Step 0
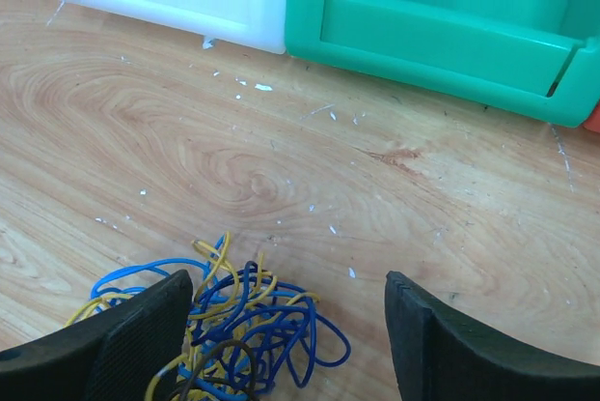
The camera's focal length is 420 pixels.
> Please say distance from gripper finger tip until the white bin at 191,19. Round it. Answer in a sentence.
The gap between the jaw tips and the white bin at 191,19 is about 5 inches.
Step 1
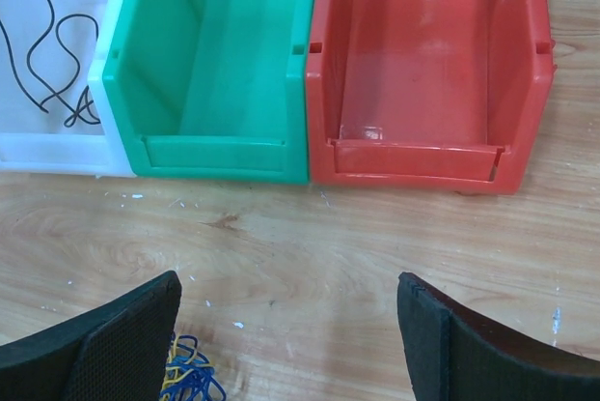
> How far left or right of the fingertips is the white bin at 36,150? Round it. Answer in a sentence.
The off-center distance of the white bin at 36,150 from the gripper centerline is 7 inches left.
